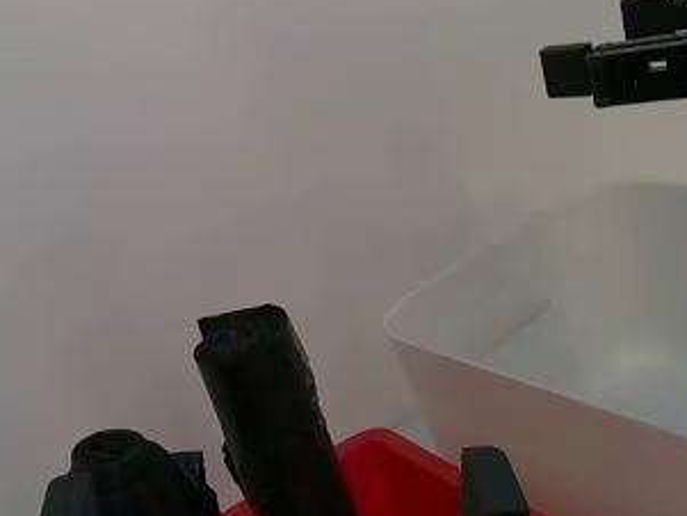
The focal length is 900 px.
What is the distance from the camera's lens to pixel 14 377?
0.442 m

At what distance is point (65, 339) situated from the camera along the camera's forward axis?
1.488 feet

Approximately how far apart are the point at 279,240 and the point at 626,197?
0.205 m

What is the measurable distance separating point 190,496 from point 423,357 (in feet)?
0.466

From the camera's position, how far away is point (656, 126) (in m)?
0.690

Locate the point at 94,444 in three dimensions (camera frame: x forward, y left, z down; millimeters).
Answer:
(328, 92, 68)

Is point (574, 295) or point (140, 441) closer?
point (140, 441)

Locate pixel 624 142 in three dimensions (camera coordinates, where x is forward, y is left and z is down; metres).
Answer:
(0.672, -0.201, -0.085)

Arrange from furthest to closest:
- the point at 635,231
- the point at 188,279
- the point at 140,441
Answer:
the point at 635,231 > the point at 188,279 > the point at 140,441

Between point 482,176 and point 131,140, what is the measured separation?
0.805 feet

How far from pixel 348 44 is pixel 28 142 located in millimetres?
197

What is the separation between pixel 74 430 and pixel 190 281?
0.325 ft

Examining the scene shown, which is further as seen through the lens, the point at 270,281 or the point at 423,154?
the point at 423,154

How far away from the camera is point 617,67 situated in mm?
308

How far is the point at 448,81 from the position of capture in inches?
22.47

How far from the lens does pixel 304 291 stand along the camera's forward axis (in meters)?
0.533

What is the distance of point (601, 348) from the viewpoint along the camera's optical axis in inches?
22.47

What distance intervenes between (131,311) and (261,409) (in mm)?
134

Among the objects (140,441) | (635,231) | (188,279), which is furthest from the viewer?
(635,231)

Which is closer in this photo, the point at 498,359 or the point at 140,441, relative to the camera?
the point at 140,441

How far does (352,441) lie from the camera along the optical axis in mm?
458

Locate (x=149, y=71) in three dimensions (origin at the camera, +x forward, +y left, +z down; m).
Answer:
(0.457, 0.101, -0.097)

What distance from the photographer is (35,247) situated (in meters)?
0.438
